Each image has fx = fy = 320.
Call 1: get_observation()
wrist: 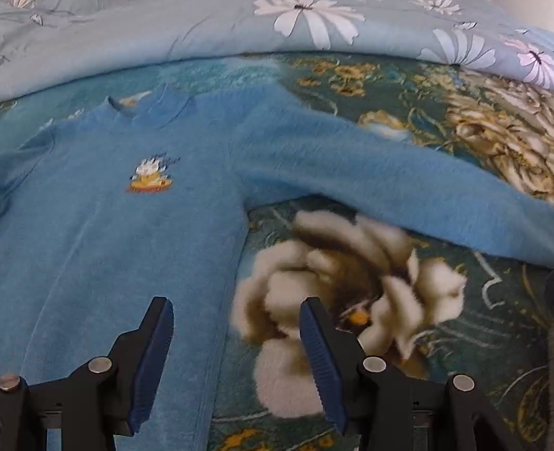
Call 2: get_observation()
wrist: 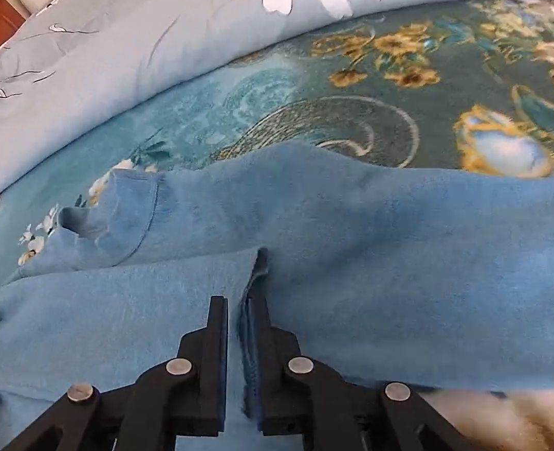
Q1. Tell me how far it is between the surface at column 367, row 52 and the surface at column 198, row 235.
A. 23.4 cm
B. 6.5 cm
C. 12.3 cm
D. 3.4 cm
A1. A.

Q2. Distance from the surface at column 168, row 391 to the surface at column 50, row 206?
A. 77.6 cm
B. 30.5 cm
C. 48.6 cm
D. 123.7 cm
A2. B.

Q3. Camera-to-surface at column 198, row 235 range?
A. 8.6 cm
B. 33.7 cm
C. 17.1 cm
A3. C.

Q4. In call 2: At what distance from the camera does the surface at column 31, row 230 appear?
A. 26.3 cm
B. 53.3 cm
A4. A.

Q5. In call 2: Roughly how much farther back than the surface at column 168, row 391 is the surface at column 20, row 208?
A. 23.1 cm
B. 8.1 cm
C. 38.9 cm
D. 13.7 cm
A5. A.

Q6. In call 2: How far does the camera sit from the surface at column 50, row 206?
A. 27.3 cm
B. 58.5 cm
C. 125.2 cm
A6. A.

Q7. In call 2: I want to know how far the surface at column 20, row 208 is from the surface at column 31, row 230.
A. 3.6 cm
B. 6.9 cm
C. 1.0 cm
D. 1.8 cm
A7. B.

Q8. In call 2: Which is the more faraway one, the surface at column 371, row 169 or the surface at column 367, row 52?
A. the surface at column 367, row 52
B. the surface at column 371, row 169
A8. A.

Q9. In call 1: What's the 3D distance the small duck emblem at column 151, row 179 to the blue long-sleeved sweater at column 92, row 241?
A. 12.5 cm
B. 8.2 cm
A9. B.

